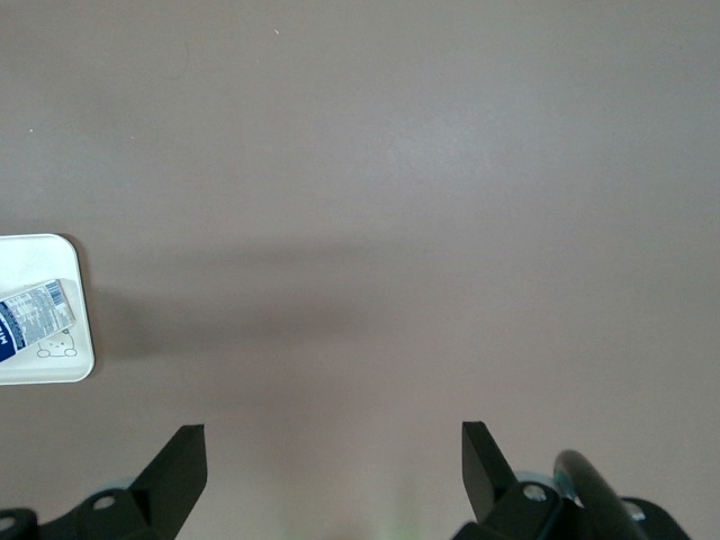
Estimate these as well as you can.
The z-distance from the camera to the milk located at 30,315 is 548 millimeters.
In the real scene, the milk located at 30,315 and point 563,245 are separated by 702 millimeters, point to point.
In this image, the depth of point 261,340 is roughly 627 millimeters.
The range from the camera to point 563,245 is 590 millimeters.
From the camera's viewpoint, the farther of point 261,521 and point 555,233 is point 261,521.
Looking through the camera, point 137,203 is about 597 millimeters away.
